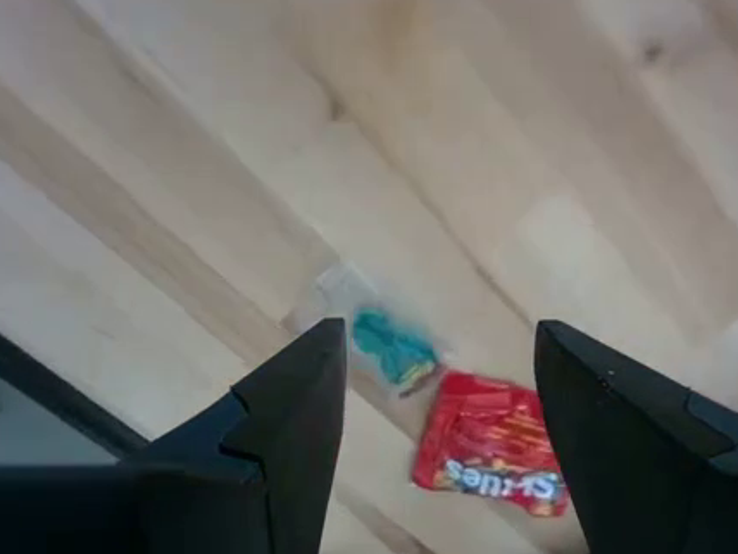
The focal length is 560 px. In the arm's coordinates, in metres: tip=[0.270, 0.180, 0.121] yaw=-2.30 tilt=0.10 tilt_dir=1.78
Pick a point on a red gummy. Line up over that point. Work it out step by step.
Red gummy: at (487, 454)
Spot straight below the gripper: (447, 169)
Gap right in the picture ~ 0.024 m
Gap up in the picture ~ -0.136 m
Picture right, in the arm's axes = (cos(yaw), sin(yaw)) = (cos(-2.30), sin(-2.30)) = (-0.666, -0.746)
Picture up, in the arm's axes = (-sin(yaw), cos(yaw)) = (0.746, -0.666)
Move = gap right * picture right + gap up * picture up = 0.024 * (-0.666, -0.746) + (-0.136) * (0.746, -0.666) = (-0.117, 0.073) m
Target = tip + move = (0.270, 0.180) + (-0.117, 0.073) = (0.153, 0.253) m
Length of the move = sqrt((-0.117)**2 + 0.073**2) = 0.138 m
Lined up before moving (within 0.02 m)? 0.138 >= 0.02, so no
